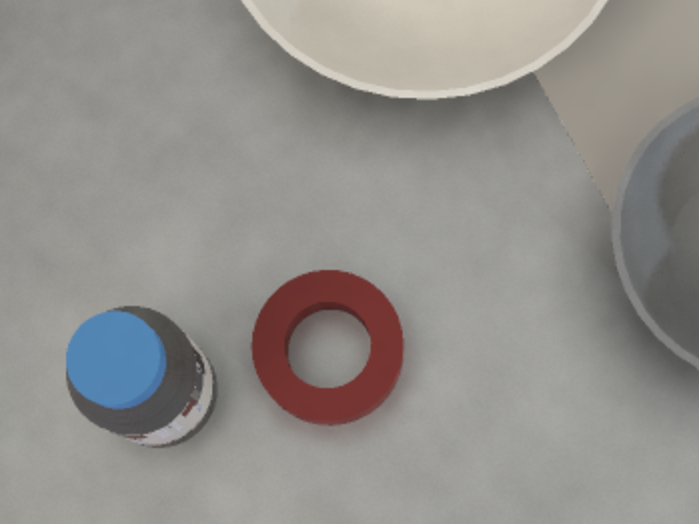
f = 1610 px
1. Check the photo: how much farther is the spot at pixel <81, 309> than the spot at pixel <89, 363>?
4.1in
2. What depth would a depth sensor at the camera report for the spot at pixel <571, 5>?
23.9in
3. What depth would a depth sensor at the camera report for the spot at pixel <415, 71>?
24.0in
